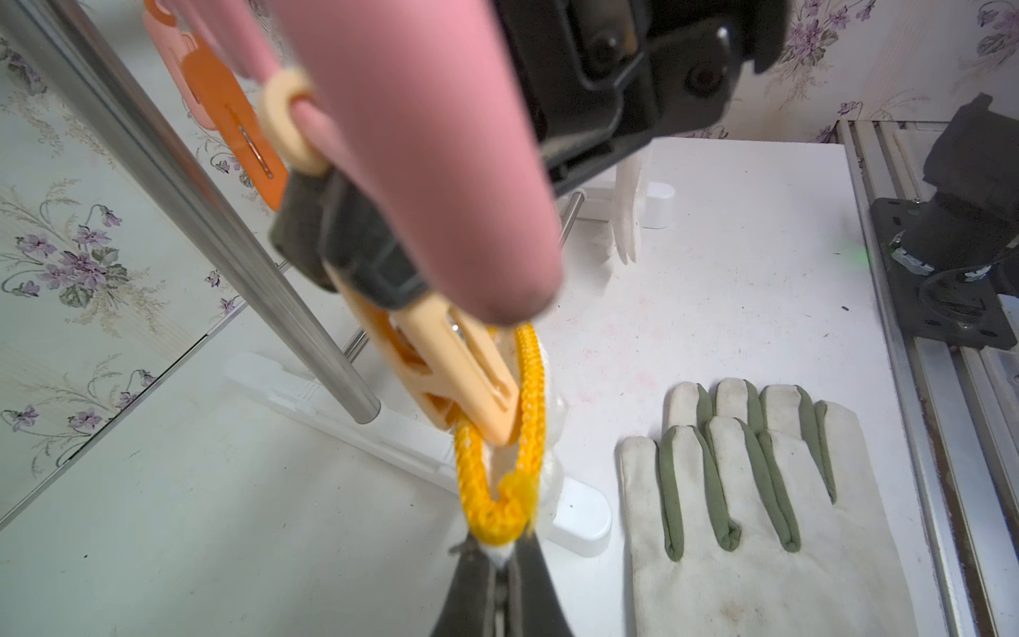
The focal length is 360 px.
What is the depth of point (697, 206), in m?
0.48
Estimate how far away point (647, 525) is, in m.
0.25
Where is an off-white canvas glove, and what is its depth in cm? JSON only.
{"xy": [762, 547], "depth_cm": 22.8}
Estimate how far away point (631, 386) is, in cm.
33.2
